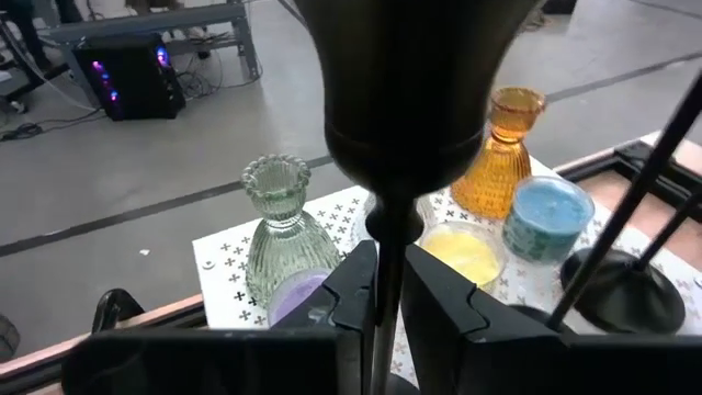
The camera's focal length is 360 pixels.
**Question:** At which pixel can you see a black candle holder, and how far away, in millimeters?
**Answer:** [406, 99], 63 mm

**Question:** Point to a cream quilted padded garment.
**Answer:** Can't see any cream quilted padded garment.

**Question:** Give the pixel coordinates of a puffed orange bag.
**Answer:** No puffed orange bag in view.

